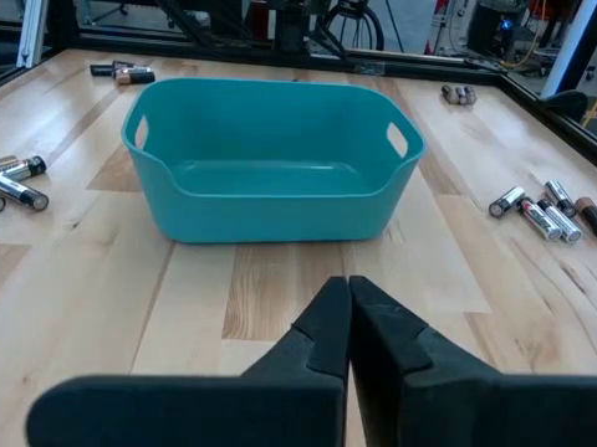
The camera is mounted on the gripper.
| viewer distance to point (521, 359) | 23.7 centimetres |
| larger camera distance point (500, 130) or point (101, 32) | point (101, 32) |
| 3D distance between point (96, 365) and point (263, 251) | 12.9 centimetres |
| depth of point (185, 98) | 37.6 centimetres |
| point (96, 365) camera range | 21.1 centimetres |
| point (209, 221) z distance from camera | 27.6 centimetres |
